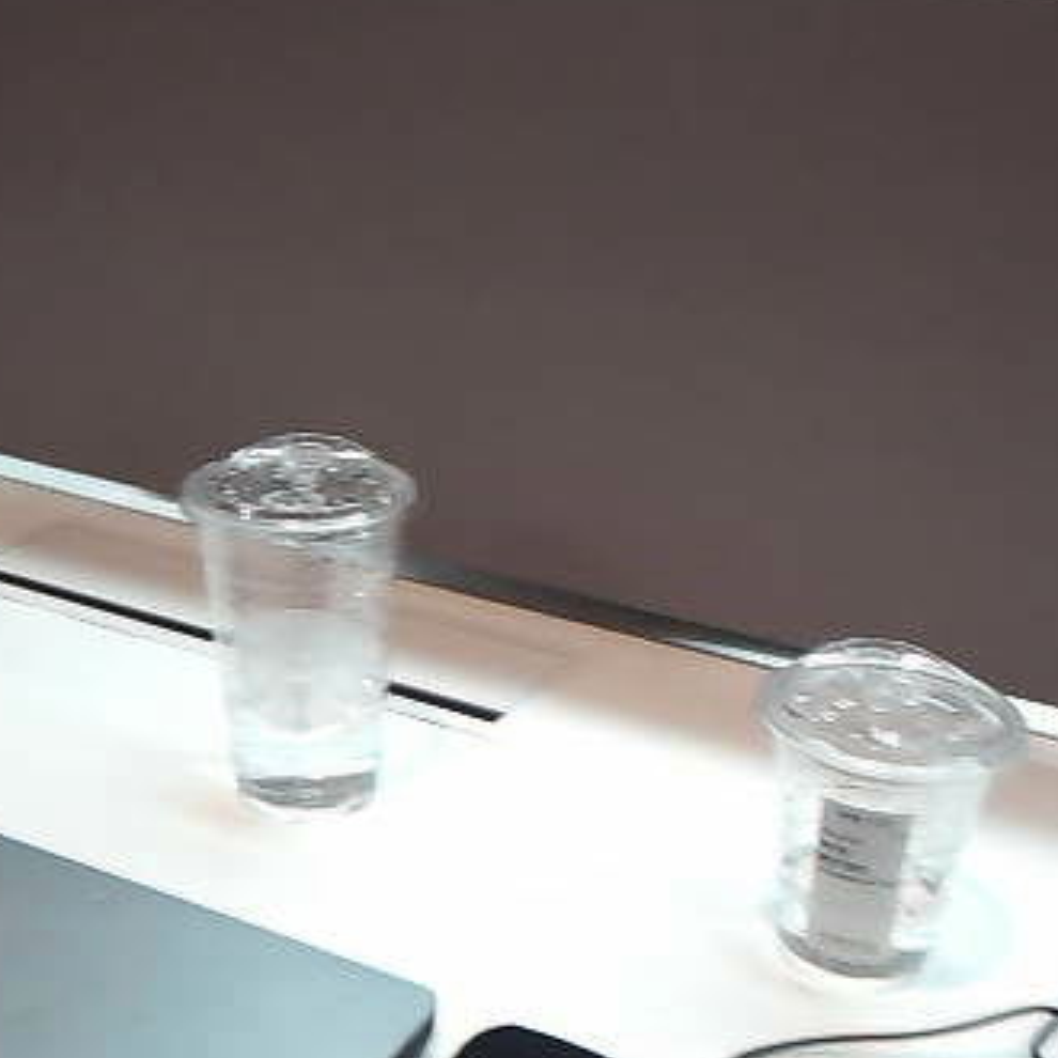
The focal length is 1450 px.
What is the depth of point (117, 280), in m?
0.898
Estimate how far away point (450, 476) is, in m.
0.842
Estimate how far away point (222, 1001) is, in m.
0.496
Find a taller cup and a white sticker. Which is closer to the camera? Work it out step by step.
Taller cup: at (299, 514), depth ≈ 57.5 cm
White sticker: at (860, 844), depth ≈ 51.4 cm
Comparison: 51.4 < 57.5
Closer to the camera: white sticker
